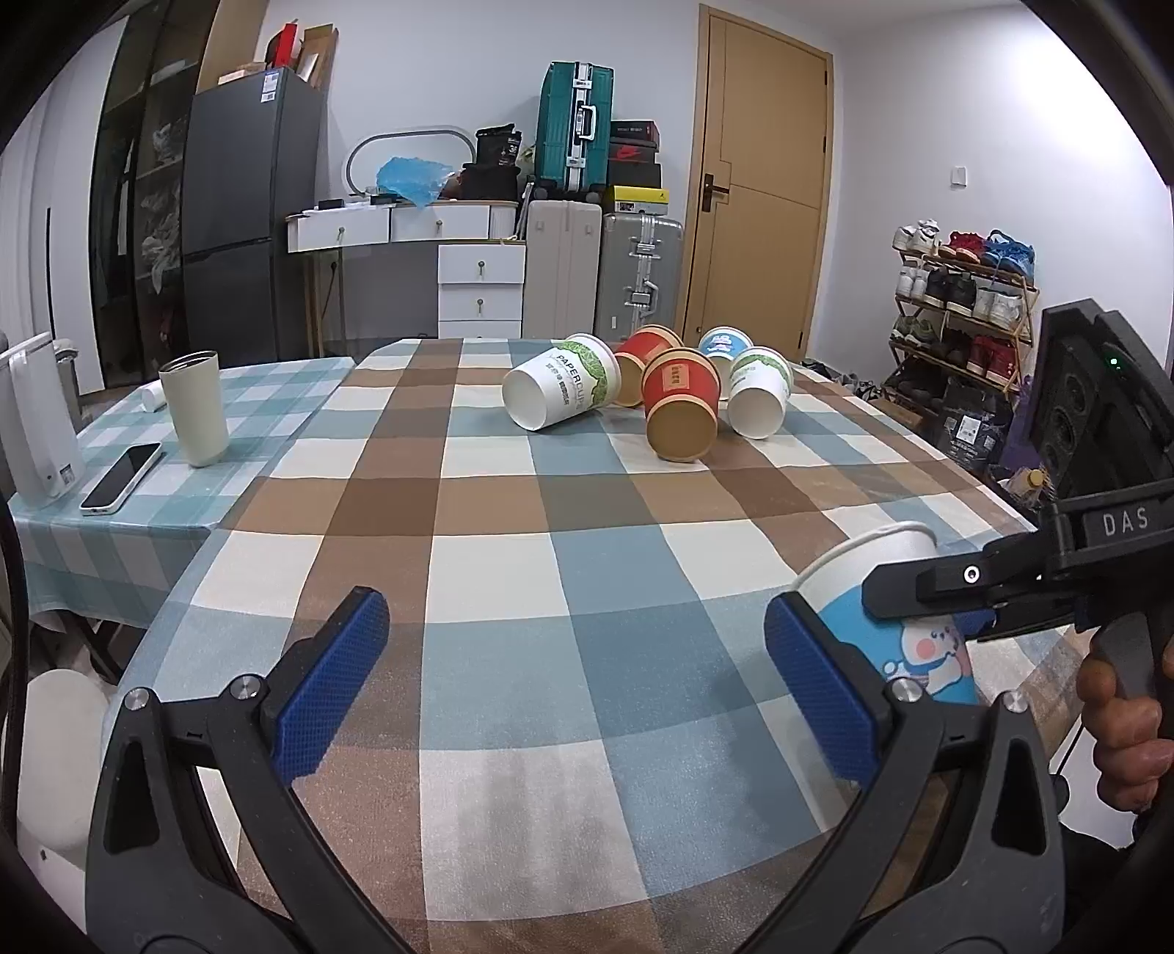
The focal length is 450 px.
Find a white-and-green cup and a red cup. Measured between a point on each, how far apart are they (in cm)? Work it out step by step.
White-and-green cup: pixel (572, 379), depth ≈ 40.9 cm
Red cup: pixel (682, 382), depth ≈ 37.6 cm
Offset across the image ≈ 9.5 cm
Depth offset = 40.9 − 37.6 = 3.3 cm
Distance = √(offset across the image² + depth offset²) = √(9.5² + 3.3²) = 10.1 cm
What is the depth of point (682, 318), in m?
3.005
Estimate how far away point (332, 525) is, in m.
0.266
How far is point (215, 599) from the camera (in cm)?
18.7
